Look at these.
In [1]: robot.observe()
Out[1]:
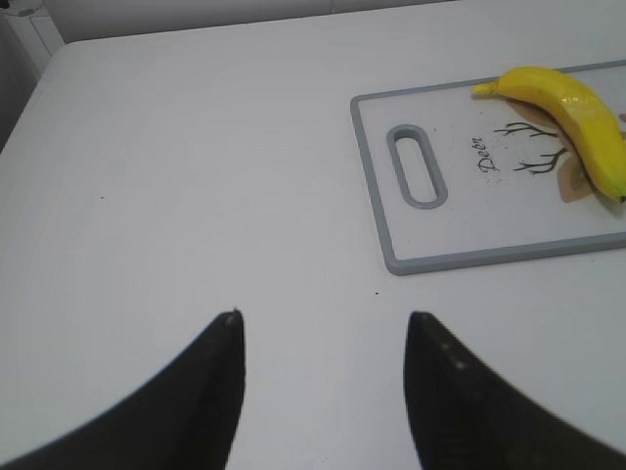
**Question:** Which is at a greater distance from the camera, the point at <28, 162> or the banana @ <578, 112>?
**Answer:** the point at <28, 162>

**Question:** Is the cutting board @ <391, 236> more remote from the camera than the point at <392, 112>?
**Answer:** no

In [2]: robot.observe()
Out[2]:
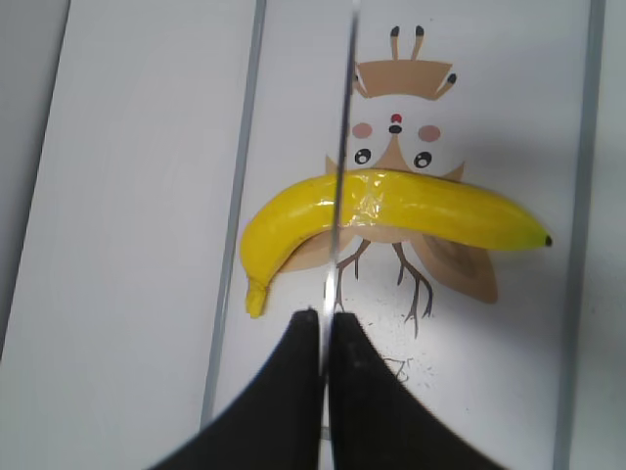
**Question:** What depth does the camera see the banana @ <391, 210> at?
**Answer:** 27.1 centimetres

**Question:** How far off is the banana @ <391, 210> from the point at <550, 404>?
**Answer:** 13.9 centimetres

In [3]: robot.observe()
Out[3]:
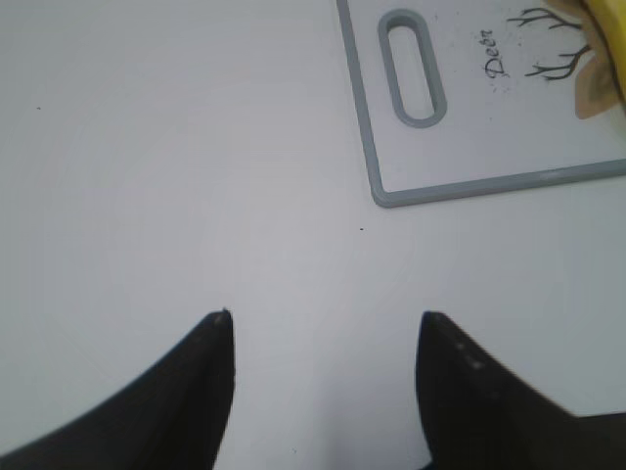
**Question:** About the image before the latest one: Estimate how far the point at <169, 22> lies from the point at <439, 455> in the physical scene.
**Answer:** 37.6 centimetres

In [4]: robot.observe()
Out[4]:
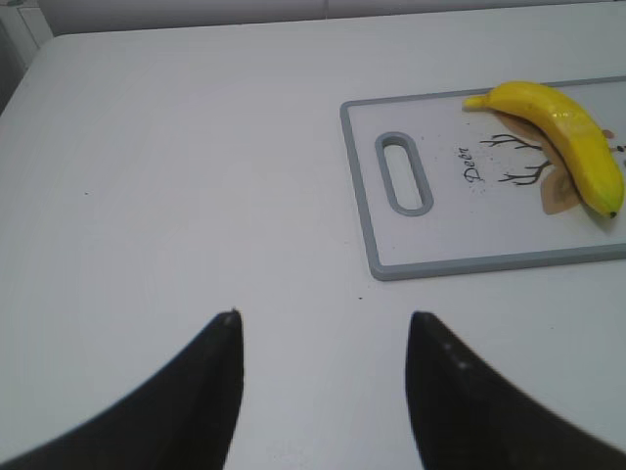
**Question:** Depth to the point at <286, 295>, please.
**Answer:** 38.6 centimetres

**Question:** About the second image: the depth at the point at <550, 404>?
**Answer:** 27.0 centimetres

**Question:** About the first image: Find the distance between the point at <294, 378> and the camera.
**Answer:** 34.4 centimetres

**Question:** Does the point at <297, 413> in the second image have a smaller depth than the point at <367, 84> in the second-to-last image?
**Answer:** yes

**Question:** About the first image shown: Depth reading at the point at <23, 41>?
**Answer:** 65.7 centimetres

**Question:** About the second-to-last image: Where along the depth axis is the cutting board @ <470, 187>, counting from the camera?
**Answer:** 34.4 centimetres

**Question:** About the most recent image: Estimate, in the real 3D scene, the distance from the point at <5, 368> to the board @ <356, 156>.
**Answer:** 34.0 centimetres

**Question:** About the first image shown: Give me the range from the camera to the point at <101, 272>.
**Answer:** 41.7 centimetres

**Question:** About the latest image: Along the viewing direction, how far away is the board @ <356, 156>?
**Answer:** 47.4 centimetres

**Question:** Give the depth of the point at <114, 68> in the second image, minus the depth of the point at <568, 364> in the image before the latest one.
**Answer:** 7.1 centimetres

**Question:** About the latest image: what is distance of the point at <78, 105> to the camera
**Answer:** 55.5 centimetres

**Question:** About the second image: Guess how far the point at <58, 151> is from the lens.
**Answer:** 38.8 centimetres

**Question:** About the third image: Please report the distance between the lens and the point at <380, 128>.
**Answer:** 36.5 centimetres

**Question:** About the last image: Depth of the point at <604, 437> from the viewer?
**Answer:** 31.1 centimetres

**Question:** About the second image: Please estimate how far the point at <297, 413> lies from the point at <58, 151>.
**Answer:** 38.4 centimetres

